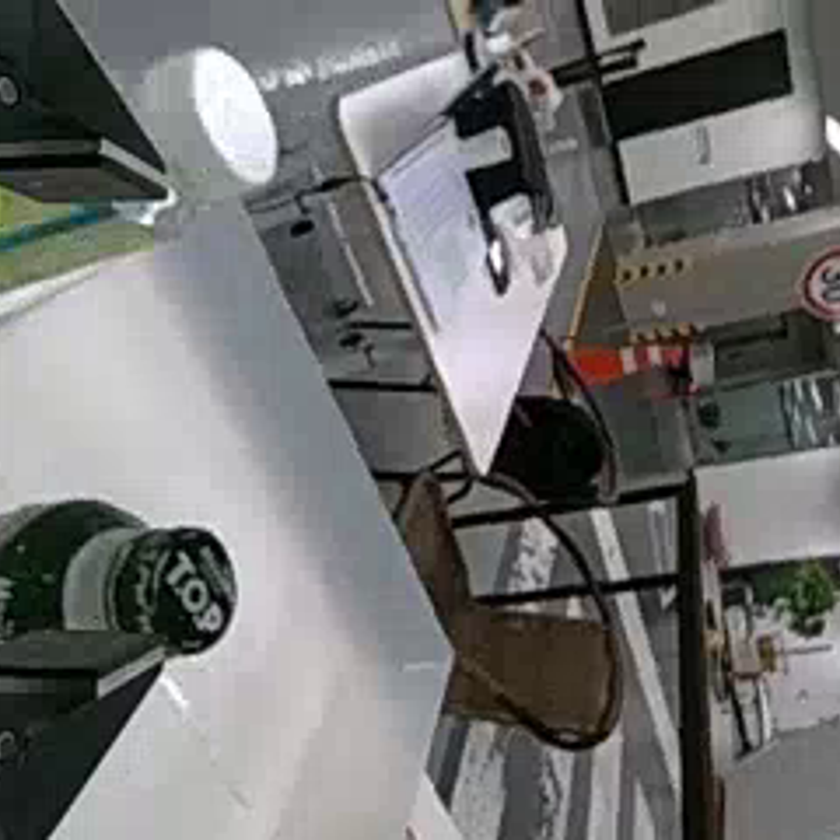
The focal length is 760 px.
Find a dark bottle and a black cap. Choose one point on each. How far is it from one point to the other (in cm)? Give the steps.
Dark bottle: at (54, 568), depth ~ 22.0 cm
Black cap: at (173, 593), depth ~ 22.1 cm
Offset across the image ~ 3.6 cm
Depth offset = 22.1 - 22.0 = 0.1 cm
Distance = sqrt(offset across the image**2 + depth offset**2) = sqrt(3.6**2 + 0.1**2) = 3.6 cm
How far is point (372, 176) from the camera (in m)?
1.024
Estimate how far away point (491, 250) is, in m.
1.452
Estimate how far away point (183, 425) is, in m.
0.404
